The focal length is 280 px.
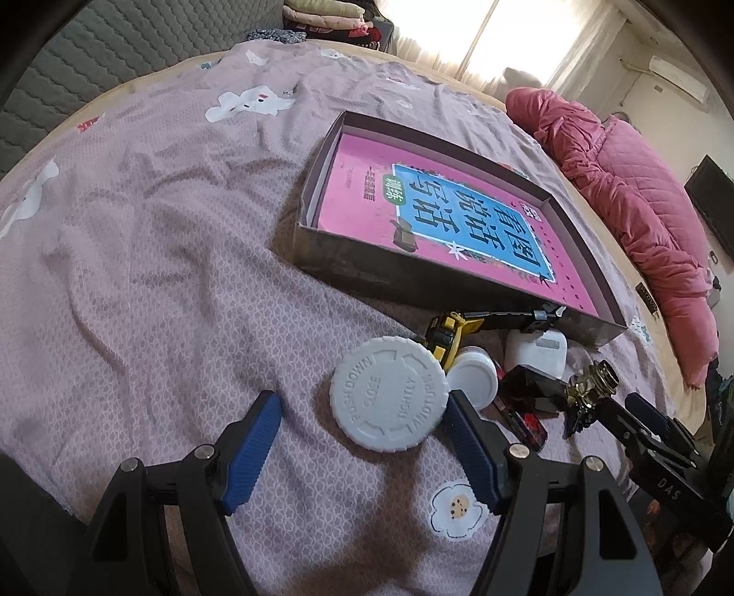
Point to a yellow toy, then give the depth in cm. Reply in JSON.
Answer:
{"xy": [447, 335], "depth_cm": 13.2}

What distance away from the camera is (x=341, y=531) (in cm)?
9.5

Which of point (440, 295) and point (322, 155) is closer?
point (440, 295)

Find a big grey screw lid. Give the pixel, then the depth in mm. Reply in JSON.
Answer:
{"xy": [389, 400], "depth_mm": 110}

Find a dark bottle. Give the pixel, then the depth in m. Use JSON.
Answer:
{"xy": [528, 390], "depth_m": 0.138}

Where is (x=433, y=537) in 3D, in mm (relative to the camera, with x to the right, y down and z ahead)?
(33, 102, 101)

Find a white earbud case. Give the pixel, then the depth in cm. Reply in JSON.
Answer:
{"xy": [537, 351], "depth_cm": 16.6}

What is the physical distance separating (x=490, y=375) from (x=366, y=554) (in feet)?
0.327

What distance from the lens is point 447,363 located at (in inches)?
5.06

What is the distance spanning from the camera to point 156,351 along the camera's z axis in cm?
10.8

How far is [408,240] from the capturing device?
0.616 feet

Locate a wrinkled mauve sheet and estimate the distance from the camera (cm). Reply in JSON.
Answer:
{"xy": [161, 257], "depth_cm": 13.1}

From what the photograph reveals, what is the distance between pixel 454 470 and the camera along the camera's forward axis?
0.121 metres

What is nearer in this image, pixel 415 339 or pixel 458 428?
pixel 458 428

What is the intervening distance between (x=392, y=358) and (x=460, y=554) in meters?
0.111

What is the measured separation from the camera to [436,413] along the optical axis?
10.9 cm

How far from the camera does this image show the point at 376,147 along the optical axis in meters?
0.262

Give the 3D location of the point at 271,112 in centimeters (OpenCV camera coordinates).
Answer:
(-11.5, -25.8, 26.4)

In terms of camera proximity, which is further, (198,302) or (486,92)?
(486,92)

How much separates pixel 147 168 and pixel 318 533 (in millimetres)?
284

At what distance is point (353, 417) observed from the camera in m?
0.111

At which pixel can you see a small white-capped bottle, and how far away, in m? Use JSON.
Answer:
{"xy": [473, 372], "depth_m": 0.120}

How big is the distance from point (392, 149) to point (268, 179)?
157mm
